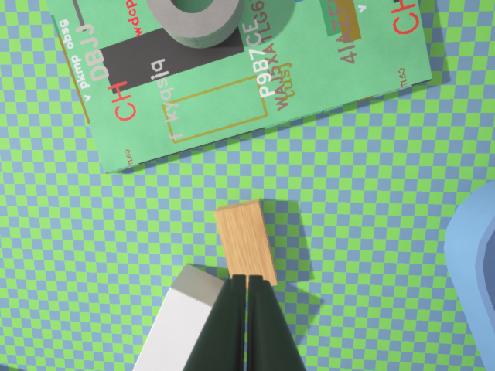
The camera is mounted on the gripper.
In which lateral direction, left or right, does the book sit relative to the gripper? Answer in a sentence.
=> To center on the book, the arm must translate left.
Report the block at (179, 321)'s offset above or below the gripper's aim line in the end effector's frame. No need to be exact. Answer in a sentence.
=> Aligning the fingers with the block at (179, 321), as seen in the wrist camera, takes a vertical move of 8 cm down.
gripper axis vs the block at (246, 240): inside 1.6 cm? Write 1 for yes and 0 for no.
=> 0
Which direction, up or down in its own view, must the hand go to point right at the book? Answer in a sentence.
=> From the wrist cam's viewpoint, getting the tool on the book means going up.
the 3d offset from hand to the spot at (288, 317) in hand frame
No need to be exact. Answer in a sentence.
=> Your fingertips get to the spot at (288, 317) if you move the hand 3 cm right, 11 cm down and 10 cm forward.
